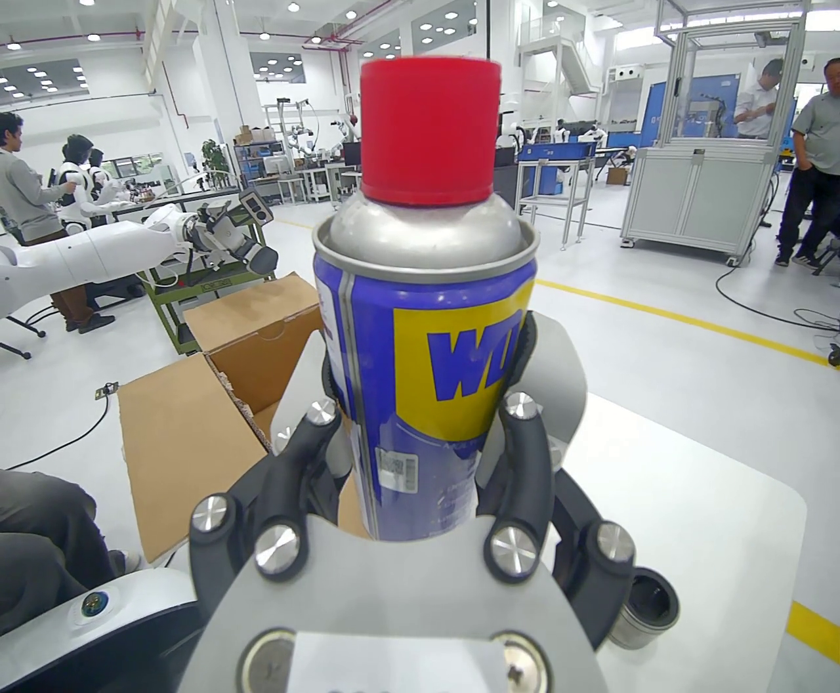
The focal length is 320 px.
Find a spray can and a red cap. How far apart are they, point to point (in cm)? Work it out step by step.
Spray can: pixel (427, 266), depth ≈ 6.9 cm
Red cap: pixel (430, 114), depth ≈ 6.1 cm
Offset in the image plane ≈ 2.9 cm
Depth offset = 6.9 - 6.1 = 0.8 cm
Total distance = √(offset in the image plane² + depth offset²) = √(2.9² + 0.8²) = 3.0 cm
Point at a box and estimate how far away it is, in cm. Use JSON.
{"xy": [197, 419], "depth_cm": 35.4}
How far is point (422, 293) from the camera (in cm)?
6.9
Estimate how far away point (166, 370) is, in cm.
44.5
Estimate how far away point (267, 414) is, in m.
0.572
